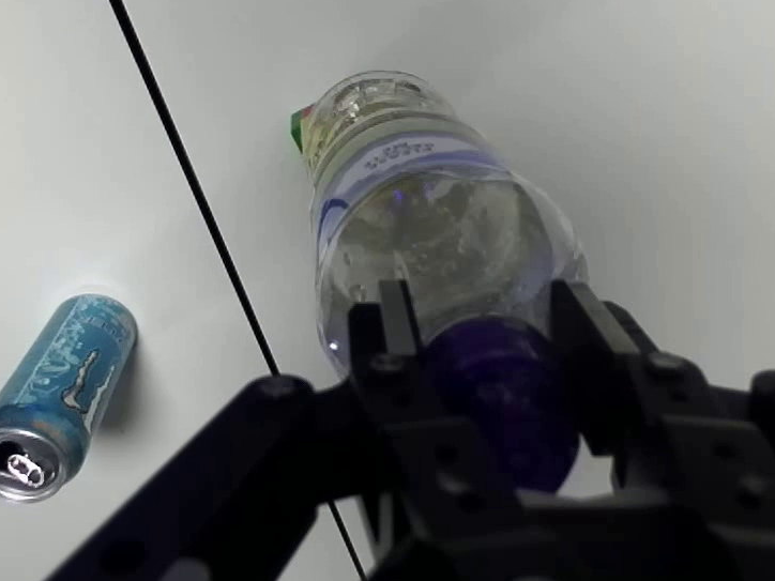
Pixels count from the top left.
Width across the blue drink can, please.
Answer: 61 mm
